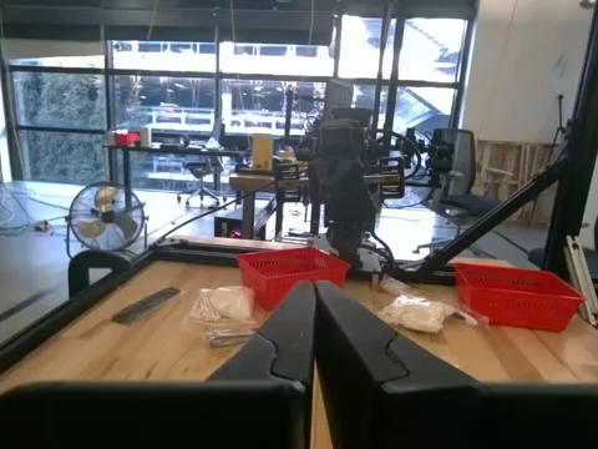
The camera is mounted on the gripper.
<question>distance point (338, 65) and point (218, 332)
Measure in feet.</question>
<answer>13.4 feet</answer>
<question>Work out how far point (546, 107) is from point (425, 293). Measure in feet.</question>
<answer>14.6 feet</answer>
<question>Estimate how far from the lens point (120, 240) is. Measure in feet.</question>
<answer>10.4 feet</answer>
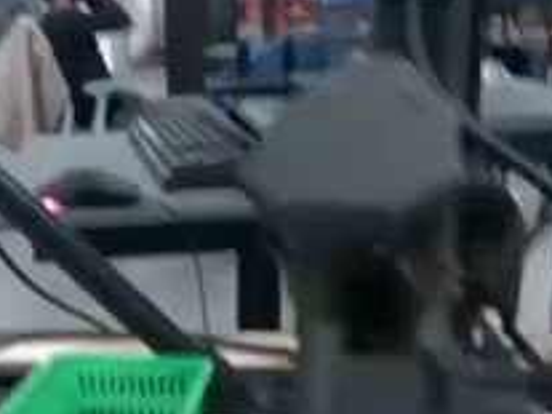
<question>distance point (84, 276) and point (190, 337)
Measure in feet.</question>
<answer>0.3 feet</answer>
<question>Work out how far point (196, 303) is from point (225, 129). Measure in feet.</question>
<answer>1.0 feet</answer>
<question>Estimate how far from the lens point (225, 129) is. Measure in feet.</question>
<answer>4.0 feet</answer>
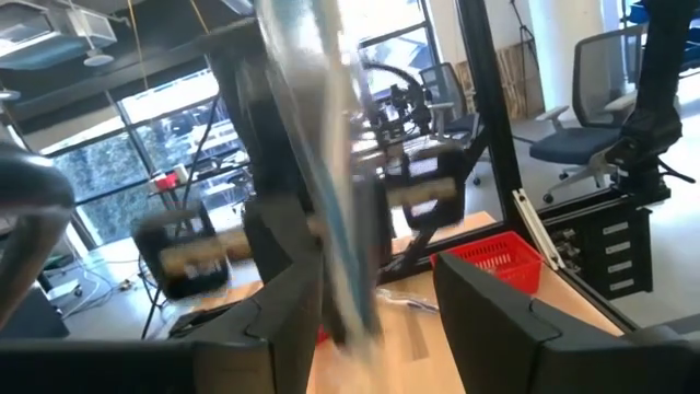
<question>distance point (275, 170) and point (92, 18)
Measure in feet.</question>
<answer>17.3 feet</answer>
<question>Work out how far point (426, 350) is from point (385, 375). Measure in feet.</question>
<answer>0.2 feet</answer>
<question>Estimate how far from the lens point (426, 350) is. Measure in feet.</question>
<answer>1.6 feet</answer>
